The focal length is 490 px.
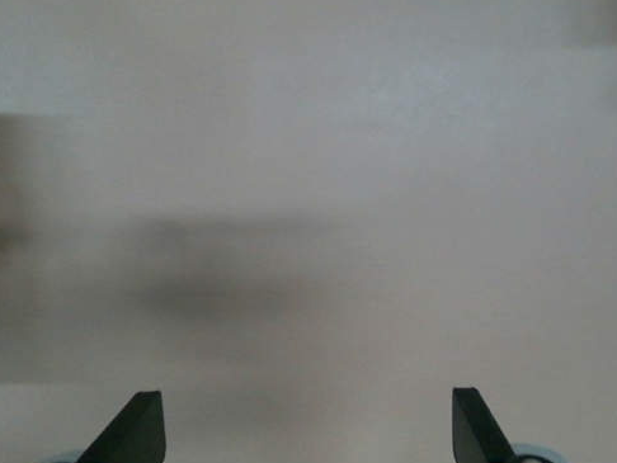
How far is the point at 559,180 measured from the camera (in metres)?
0.58

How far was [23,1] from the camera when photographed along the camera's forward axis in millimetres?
593

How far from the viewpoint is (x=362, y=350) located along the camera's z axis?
640mm

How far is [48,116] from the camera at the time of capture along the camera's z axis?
0.61 m

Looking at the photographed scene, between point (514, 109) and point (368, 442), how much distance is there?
0.47 meters

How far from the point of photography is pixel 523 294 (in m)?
0.61

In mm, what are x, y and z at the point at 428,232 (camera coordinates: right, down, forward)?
(150, 2, 607)

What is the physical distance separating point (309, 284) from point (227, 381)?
171mm

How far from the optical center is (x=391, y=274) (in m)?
0.62

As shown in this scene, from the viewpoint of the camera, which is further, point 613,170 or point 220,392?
point 220,392

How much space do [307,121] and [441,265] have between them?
245 millimetres

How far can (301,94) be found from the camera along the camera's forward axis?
0.59m

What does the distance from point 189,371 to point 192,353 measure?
0.083 feet

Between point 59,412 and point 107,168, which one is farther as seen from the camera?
point 59,412

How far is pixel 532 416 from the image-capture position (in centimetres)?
64.0

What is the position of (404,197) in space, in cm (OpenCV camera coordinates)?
(11.9, -4.2, 60.1)

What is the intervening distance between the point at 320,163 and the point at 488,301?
0.907 feet

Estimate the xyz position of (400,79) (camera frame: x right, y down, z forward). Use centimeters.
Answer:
(11.0, -18.2, 57.7)

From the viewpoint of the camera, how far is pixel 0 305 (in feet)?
2.18

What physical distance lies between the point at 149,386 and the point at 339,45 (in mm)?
502
